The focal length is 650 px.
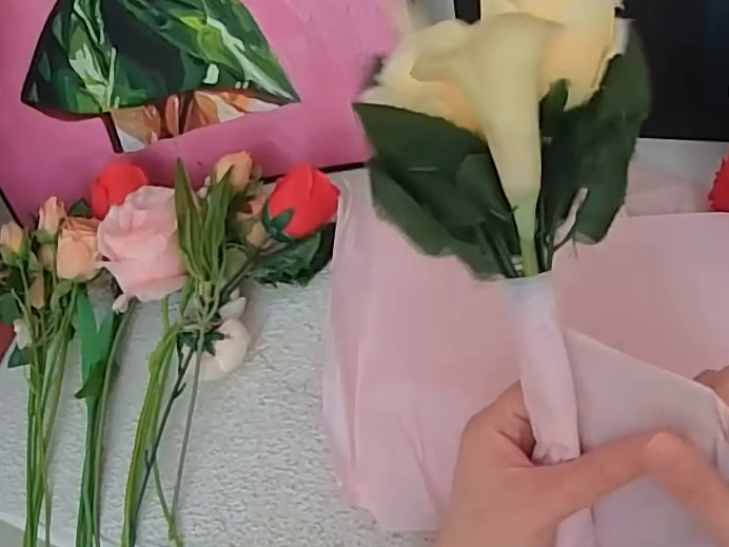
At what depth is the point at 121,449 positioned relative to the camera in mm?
449

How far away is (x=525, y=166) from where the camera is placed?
0.228m

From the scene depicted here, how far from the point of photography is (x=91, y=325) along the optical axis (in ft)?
1.593

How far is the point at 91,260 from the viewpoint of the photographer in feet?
1.557

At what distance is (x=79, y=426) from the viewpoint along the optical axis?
0.472 metres

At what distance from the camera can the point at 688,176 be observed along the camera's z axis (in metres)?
0.450

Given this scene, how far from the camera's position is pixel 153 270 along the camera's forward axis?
0.459 m

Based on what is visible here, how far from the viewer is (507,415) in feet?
0.934

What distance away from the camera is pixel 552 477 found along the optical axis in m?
0.255
